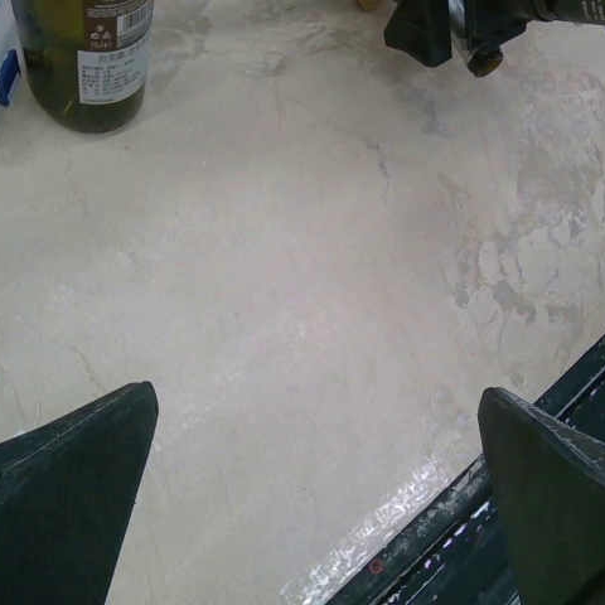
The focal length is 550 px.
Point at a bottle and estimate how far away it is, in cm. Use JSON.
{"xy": [82, 37], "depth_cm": 29.3}
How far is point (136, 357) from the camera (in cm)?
34.1
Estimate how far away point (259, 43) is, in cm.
46.1
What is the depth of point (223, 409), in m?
0.351
